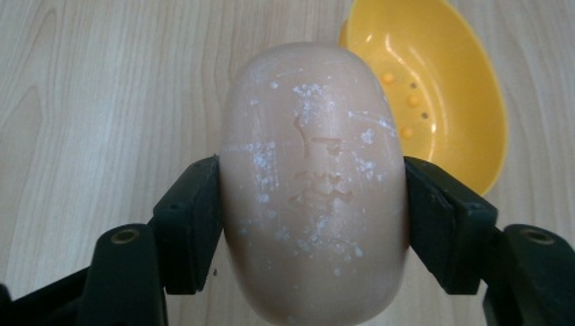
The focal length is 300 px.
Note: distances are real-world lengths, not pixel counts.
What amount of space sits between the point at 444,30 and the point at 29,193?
0.860 ft

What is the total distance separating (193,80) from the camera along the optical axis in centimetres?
20.0

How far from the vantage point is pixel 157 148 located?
0.618 feet

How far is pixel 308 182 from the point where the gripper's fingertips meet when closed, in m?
0.04

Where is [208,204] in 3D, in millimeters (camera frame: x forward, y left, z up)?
(74, 20, -10)

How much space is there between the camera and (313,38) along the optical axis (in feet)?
0.70

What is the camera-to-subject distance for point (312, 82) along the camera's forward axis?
0.07m

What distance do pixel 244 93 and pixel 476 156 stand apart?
14.1 cm

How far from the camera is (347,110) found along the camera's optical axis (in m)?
0.07

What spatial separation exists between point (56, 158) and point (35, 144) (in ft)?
0.05

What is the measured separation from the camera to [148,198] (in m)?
0.18

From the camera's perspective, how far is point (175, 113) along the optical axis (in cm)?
19.4

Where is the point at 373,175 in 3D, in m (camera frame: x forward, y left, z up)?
(0.071, -0.021, -0.003)

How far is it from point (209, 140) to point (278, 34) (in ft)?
0.30

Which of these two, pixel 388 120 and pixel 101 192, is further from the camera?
pixel 101 192

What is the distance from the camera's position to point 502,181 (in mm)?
198

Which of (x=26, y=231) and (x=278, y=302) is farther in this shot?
(x=26, y=231)

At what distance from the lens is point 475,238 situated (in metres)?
0.07

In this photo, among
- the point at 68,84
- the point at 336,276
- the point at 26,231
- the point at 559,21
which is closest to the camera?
the point at 336,276

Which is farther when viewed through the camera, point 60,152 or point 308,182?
point 60,152

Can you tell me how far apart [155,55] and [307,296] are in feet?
0.64

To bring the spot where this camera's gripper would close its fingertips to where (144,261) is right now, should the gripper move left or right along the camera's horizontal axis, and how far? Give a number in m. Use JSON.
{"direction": "left", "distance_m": 0.036}

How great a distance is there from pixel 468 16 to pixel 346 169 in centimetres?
23.3

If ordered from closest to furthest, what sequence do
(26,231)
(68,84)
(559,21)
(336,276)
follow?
(336,276)
(26,231)
(68,84)
(559,21)

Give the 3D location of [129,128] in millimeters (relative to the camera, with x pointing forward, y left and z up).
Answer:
(190, 102, 22)

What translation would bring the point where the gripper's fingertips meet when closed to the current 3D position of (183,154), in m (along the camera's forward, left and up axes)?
(0.076, 0.075, 0.012)

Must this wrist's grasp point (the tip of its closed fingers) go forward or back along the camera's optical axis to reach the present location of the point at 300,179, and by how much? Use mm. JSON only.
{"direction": "back", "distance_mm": 44}
